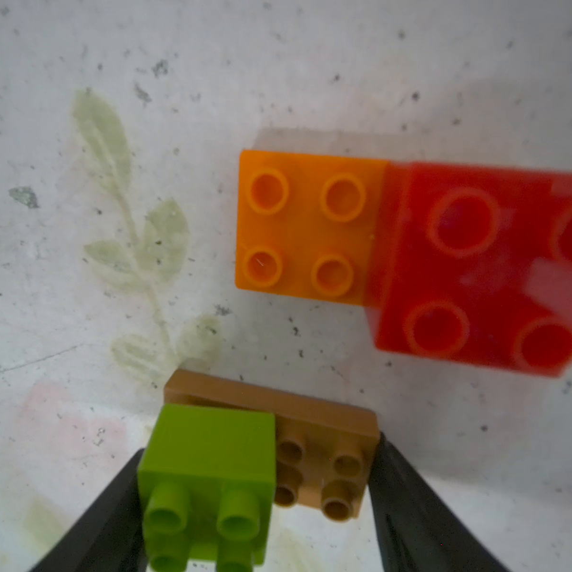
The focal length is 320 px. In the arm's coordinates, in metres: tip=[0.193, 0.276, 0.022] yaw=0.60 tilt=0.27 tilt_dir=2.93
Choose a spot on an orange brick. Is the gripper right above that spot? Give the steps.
Orange brick: pixel (307, 228)
Where the gripper would land: (262, 462)
Error right in the image ≈ 0.009 m
Error up in the image ≈ 0.065 m
Image right, in the arm's axes = (cos(yaw), sin(yaw)) = (cos(0.60), sin(0.60)) = (0.825, 0.565)
Image up, in the arm's axes = (-sin(yaw), cos(yaw)) = (-0.565, 0.825)
Move = error right * image right + error up * image up = 0.009 * (0.825, 0.565) + 0.065 * (-0.565, 0.825) = (-0.029, 0.059) m
New position = tip + move = (0.193, 0.276) + (-0.029, 0.059) = (0.164, 0.335) m
Distance to move = sqrt((-0.029)^2 + 0.059^2) = 0.066 m
Lined up (within 0.02 m)? 0.066 >= 0.02, so no
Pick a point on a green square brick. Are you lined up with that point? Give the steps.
Green square brick: pixel (208, 461)
Where the gripper would land: (262, 462)
Error right in the image ≈ -0.010 m
Error up in the image ≈ 0.015 m
Image right, in the arm's axes = (cos(yaw), sin(yaw)) = (cos(0.60), sin(0.60)) = (0.825, 0.565)
Image up, in the arm's axes = (-sin(yaw), cos(yaw)) = (-0.565, 0.825)
Move = error right * image right + error up * image up = -0.010 * (0.825, 0.565) + 0.015 * (-0.565, 0.825) = (-0.017, 0.007) m
New position = tip + move = (0.193, 0.276) + (-0.017, 0.007) = (0.176, 0.283) m
Distance to move = sqrt((-0.017)^2 + 0.007^2) = 0.018 m
Lined up (within 0.02 m)? 0.018 < 0.02, so yes
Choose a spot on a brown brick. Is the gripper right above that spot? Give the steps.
Brown brick: pixel (327, 475)
Where the gripper would land: (262, 462)
Error right in the image ≈ 0.019 m
Error up in the image ≈ -0.003 m
Image right, in the arm's axes = (cos(yaw), sin(yaw)) = (cos(0.60), sin(0.60)) = (0.825, 0.565)
Image up, in the arm's axes = (-sin(yaw), cos(yaw)) = (-0.565, 0.825)
Move = error right * image right + error up * image up = 0.019 * (0.825, 0.565) + (-0.003) * (-0.565, 0.825) = (0.017, 0.008) m
New position = tip + move = (0.193, 0.276) + (0.017, 0.008) = (0.210, 0.284) m
Distance to move = sqrt(0.017^2 + 0.008^2) = 0.019 m
Lined up (within 0.02 m)? 0.019 < 0.02, so yes
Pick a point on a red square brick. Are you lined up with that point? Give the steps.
Red square brick: pixel (501, 267)
Where the gripper would land: (262, 462)
Error right in the image ≈ 0.041 m
Error up in the image ≈ 0.063 m
Image right, in the arm's axes = (cos(yaw), sin(yaw)) = (cos(0.60), sin(0.60)) = (0.825, 0.565)
Image up, in the arm's axes = (-sin(yaw), cos(yaw)) = (-0.565, 0.825)
Move = error right * image right + error up * image up = 0.041 * (0.825, 0.565) + 0.063 * (-0.565, 0.825) = (-0.002, 0.075) m
New position = tip + move = (0.193, 0.276) + (-0.002, 0.075) = (0.191, 0.351) m
Distance to move = sqrt((-0.002)^2 + 0.075^2) = 0.075 m
Lined up (within 0.02 m)? 0.075 >= 0.02, so no
